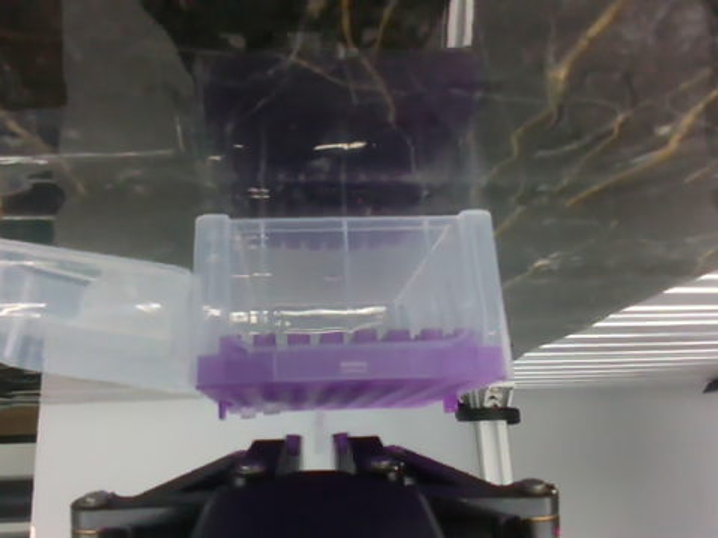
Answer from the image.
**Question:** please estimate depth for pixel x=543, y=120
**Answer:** 132 mm

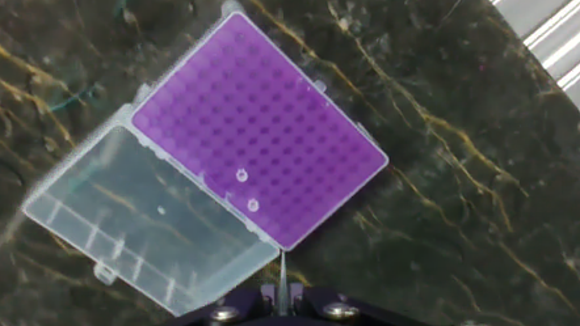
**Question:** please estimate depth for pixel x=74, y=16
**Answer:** 312 mm

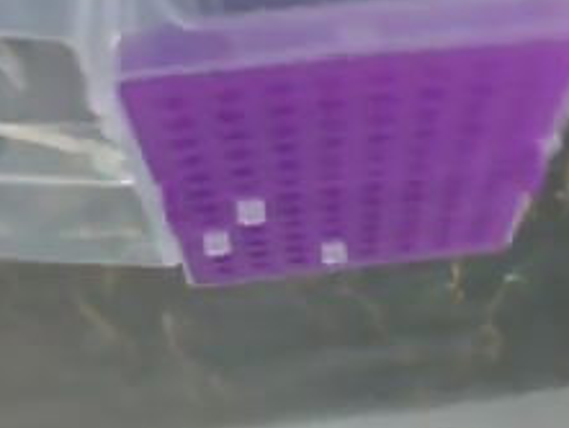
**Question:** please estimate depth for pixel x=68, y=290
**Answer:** 434 mm

